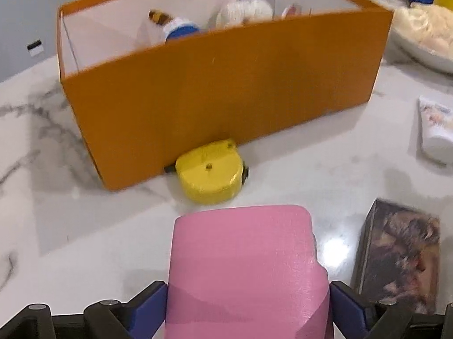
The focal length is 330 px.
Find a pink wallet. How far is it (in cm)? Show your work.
Position in the image: (246, 288)
Endpoints: (167, 299), (328, 292)
Size in pixels = √((328 - 167)² + (299 - 292)²) = 161 px
Real size ≈ 6.9 cm
Distance = focal length · real size / size in pixels = 330 · 6.9 / 161 = 14.1 cm
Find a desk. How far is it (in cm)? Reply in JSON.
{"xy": [29, 159], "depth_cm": 29.6}
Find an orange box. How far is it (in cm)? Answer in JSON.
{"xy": [224, 89], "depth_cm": 24.3}
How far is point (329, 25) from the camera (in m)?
0.239
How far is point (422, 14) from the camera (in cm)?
38.3
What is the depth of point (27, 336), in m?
0.074
